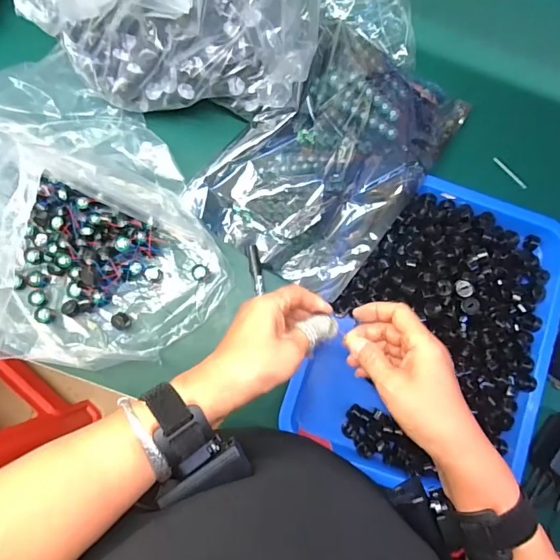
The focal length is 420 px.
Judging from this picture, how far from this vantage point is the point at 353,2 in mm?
587

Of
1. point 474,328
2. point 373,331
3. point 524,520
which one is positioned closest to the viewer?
point 524,520

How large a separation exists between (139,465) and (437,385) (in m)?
0.222

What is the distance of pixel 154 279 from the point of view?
546 millimetres

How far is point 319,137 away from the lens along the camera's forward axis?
0.540 metres

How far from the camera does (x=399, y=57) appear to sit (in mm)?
588

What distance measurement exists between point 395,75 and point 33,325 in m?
0.552

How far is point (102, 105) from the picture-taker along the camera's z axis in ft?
1.892

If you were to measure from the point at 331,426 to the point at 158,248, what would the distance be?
318mm

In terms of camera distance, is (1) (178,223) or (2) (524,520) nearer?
(2) (524,520)

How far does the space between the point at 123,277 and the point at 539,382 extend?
1.743ft

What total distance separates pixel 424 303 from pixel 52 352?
0.454 meters

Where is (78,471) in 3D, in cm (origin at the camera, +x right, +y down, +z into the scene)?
(-12.0, 11.4, 25.3)

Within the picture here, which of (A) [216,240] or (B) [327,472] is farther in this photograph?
(A) [216,240]

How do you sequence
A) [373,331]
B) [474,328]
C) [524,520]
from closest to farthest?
[524,520], [373,331], [474,328]

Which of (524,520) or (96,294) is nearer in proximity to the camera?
(524,520)

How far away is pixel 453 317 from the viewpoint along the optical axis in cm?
49.6

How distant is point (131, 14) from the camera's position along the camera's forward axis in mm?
469

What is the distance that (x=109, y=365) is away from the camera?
0.526 metres

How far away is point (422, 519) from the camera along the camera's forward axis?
0.331 metres

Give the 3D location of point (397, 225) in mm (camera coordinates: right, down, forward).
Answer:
(155, -72, 556)

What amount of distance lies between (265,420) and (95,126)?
0.445 metres

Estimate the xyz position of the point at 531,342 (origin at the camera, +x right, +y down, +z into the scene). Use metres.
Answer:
(0.312, 0.077, 0.526)
